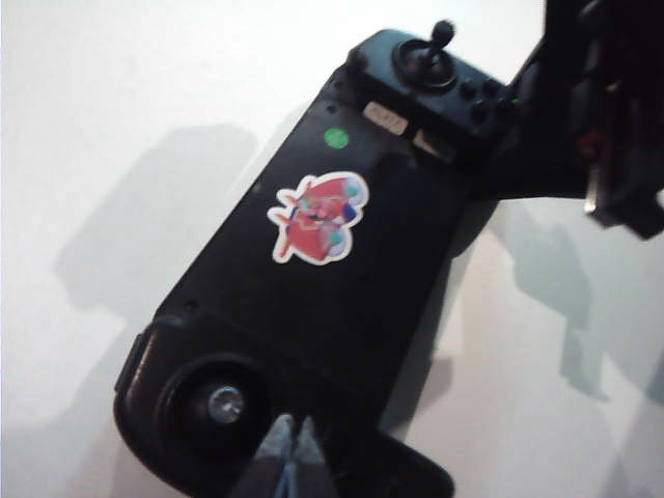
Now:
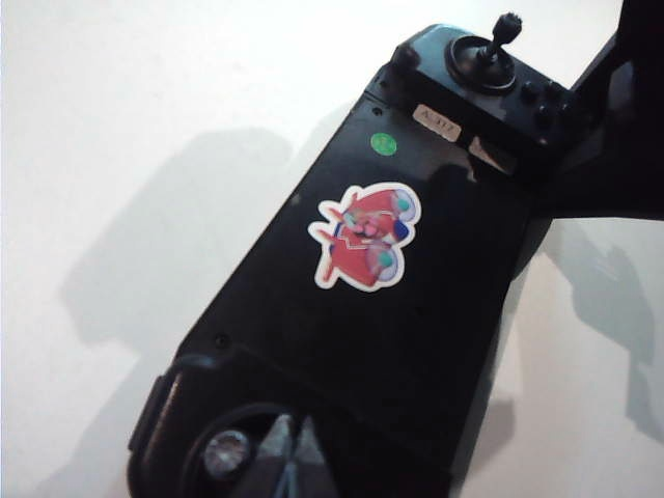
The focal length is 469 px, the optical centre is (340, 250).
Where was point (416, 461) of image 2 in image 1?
[350, 397]
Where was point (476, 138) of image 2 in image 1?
[420, 131]
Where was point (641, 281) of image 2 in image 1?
[581, 256]
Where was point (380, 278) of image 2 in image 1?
[329, 254]
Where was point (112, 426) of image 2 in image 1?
[101, 377]
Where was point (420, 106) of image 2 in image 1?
[370, 103]
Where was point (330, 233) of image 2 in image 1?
[286, 217]
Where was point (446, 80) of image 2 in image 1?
[391, 80]
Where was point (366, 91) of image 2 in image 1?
[322, 92]
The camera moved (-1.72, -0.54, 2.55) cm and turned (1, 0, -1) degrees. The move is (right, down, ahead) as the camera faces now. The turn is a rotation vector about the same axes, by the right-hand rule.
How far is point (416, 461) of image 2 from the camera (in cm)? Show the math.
In image 1: (350, 397)
Lens distortion: small
Corrected for the turn = (350, 397) rotated by (-1, 0, 1) degrees = (347, 406)
Parallax in x = 347 - 416 = -69 px
Pixels from centre = 347 - 340 = 7 px
Depth = (focal length * move right - pixels from centre * move ahead) / parallax = (469 * (-1.72) - 7 * 2.55) / (-69) = (-806.68 - 17.85) / (-69) = -824.53 / (-69) = 11.9 cm
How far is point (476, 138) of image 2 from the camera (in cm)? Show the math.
In image 1: (420, 131)
Lens distortion: small
Corrected for the turn = (420, 131) rotated by (-1, 0, 1) degrees = (422, 141)
Parallax in x = 422 - 476 = -54 px
Pixels from centre = 422 - 340 = 82 px
Depth = (focal length * move right - pixels from centre * move ahead) / parallax = (469 * (-1.72) - 82 * 2.55) / (-54) = (-806.68 - 209.1) / (-54) = -1015.78 / (-54) = 18.8 cm
